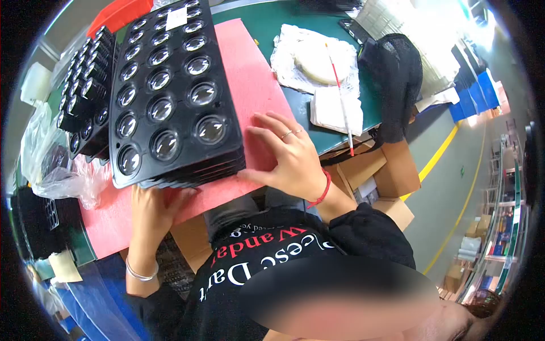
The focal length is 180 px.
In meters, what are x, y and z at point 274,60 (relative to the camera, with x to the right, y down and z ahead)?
(0.007, -0.211, 0.301)

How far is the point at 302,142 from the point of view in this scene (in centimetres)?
24.3

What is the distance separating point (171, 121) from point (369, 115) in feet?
1.244

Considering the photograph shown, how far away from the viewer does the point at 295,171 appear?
0.237 metres

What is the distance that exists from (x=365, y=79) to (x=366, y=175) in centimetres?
68.4

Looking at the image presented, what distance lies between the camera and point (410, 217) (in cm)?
71.2

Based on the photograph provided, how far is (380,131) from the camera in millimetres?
352

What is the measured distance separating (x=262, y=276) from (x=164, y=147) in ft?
0.719

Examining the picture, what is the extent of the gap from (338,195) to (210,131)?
27.0 centimetres

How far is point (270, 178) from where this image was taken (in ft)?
0.807

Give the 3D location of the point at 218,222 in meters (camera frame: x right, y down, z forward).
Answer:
(-0.167, 0.175, 0.511)

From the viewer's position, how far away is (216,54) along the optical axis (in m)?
0.104

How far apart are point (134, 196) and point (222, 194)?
0.140 metres

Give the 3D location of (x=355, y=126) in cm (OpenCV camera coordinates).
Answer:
(15.9, -7.5, 29.6)

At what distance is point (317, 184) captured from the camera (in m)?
0.248

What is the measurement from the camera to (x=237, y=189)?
0.263 meters

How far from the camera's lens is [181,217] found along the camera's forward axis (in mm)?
239
